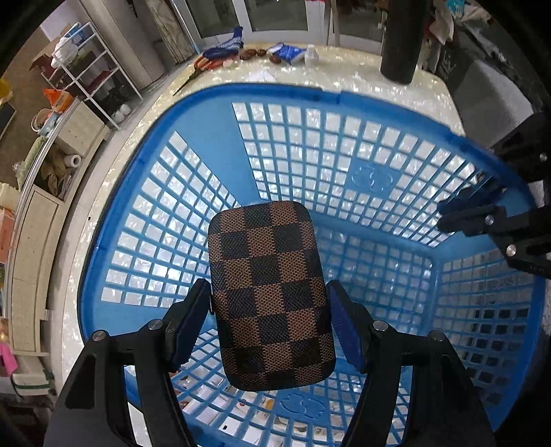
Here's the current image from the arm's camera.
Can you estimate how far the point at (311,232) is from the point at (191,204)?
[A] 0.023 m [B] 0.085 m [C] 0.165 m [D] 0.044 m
[B]
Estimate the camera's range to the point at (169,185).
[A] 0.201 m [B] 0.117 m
[B]
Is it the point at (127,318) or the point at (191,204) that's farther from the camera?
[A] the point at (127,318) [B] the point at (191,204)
[B]
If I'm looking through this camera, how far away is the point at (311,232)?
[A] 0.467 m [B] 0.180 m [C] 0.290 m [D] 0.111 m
[D]
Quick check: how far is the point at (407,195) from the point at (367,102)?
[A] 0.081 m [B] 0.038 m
[A]
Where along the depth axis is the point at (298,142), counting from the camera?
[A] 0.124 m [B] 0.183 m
[A]
